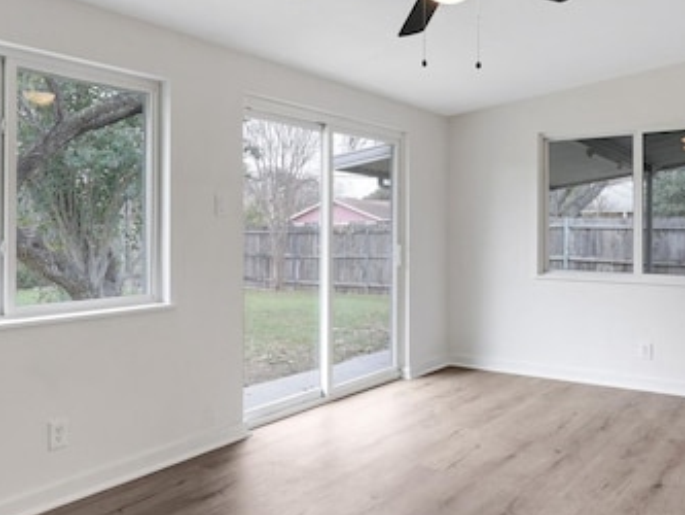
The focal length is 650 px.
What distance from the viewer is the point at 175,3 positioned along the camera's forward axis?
3026mm

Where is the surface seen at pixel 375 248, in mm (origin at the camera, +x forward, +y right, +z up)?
(5070, 259, 79)

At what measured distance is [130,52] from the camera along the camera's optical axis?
10.4ft

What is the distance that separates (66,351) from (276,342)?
4.98 feet

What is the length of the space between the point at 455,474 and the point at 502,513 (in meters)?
0.46

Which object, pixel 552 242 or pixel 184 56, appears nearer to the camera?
pixel 184 56

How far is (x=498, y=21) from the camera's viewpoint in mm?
3576

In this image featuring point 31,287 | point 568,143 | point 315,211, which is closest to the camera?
point 31,287

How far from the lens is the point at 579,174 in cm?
526

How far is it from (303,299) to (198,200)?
3.86 feet

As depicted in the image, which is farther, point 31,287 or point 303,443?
point 303,443

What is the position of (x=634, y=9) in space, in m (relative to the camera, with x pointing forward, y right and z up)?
(3.49, 1.61, 1.37)

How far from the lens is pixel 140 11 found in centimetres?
309

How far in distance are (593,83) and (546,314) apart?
1892 millimetres

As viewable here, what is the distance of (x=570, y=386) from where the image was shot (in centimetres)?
506

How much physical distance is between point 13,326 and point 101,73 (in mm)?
1266

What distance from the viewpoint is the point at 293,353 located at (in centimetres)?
441

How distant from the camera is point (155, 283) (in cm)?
347

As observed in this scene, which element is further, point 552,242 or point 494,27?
point 552,242

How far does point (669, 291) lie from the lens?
4802 millimetres

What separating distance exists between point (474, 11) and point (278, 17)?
3.46ft

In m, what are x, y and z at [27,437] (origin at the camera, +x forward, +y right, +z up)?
(2.84, -1.35, -0.77)

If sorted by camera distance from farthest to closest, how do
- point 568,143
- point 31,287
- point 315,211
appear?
point 568,143, point 315,211, point 31,287
